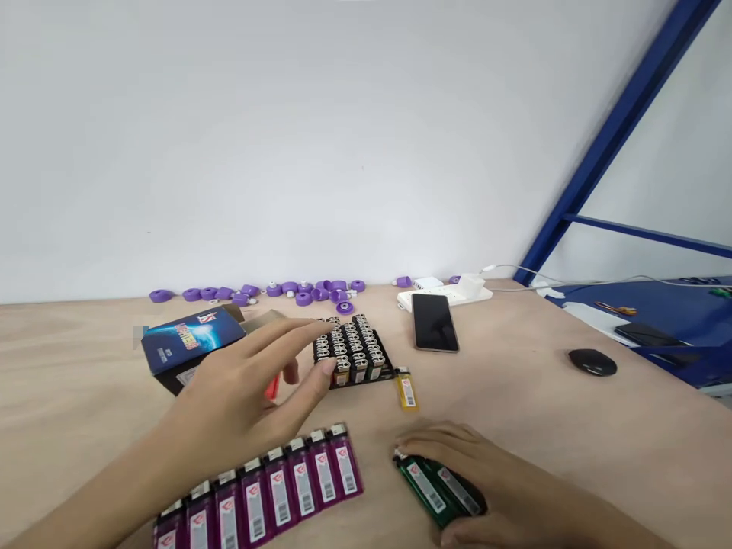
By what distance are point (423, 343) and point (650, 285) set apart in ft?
3.04

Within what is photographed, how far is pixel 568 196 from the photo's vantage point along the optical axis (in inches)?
21.92

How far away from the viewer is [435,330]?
18.03 inches

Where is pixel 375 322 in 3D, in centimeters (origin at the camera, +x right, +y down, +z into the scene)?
(2.0, 13.3, 49.9)

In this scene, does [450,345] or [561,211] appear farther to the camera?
[561,211]

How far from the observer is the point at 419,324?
0.47m

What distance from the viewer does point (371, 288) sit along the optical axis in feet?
2.07

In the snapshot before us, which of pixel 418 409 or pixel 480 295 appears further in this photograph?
pixel 480 295

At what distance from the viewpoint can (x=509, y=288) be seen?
0.68 metres

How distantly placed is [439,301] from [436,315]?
5.0 cm

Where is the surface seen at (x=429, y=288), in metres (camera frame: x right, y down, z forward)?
(0.160, 0.046, 0.600)

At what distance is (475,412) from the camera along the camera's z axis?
0.32m

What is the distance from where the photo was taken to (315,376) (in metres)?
0.16

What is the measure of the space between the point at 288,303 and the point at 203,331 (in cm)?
21.0

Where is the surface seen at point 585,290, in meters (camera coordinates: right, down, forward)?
(0.710, 0.068, 0.793)

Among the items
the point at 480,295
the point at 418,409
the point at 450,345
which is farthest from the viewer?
the point at 480,295

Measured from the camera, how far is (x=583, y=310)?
65.3 cm

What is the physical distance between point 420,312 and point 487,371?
16.8cm

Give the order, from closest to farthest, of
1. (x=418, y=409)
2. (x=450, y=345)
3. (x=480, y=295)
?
1. (x=418, y=409)
2. (x=450, y=345)
3. (x=480, y=295)

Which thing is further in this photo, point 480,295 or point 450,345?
point 480,295

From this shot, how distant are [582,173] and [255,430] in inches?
30.25

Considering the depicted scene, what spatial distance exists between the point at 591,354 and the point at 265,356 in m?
0.55

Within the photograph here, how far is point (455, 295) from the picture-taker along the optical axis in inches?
22.55
